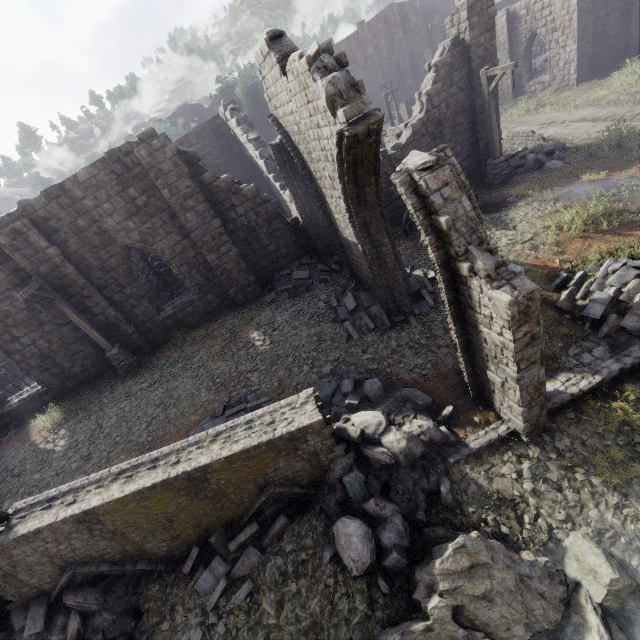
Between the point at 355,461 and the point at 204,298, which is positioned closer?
the point at 355,461

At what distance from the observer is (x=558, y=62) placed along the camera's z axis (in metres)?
21.9

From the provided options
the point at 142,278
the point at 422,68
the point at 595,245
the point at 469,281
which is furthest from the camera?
the point at 422,68

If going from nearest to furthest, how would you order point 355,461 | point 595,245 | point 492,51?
point 355,461, point 595,245, point 492,51

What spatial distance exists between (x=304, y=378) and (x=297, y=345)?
1.49 metres

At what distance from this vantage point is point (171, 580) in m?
6.78

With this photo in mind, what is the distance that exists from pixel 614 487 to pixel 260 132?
1617 inches

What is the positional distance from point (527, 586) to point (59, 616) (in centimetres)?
865

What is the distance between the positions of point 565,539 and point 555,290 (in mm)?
6145

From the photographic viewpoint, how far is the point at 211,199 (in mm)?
12938

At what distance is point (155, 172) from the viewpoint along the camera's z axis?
458 inches

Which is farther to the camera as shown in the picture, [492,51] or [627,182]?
[492,51]

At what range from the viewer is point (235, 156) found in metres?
21.1

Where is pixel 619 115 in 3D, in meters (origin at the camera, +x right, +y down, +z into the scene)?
(14.52, -9.92, 15.52)

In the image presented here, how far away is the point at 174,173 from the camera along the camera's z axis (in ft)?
38.9

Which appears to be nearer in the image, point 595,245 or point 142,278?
point 595,245

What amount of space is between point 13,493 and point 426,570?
1225cm

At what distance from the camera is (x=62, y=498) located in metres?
6.17

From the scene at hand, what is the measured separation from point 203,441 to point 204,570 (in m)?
2.71

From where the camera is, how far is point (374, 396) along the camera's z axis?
7.86 metres

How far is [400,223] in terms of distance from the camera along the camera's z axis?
1603cm

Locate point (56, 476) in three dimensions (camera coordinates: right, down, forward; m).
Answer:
(-8.09, 4.80, 9.82)

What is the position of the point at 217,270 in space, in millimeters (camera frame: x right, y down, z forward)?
(-4459, -2154, 13922)
